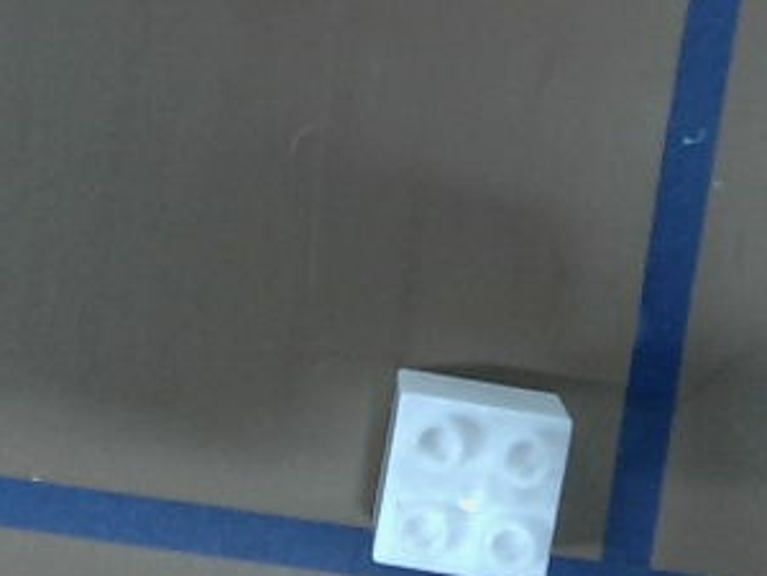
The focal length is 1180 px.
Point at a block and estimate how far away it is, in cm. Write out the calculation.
Location: (471, 477)
Endpoints: (456, 574), (488, 384)
Apparent size = √((488 - 456)² + (574 - 384)²) = 193 px
Physical size ≈ 3.5 cm
Distance = focal length · physical size / apparent size = 1180 · 3.5 / 193 = 21.4 cm
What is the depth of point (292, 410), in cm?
23.5
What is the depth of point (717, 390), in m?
0.236
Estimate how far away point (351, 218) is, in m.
0.232
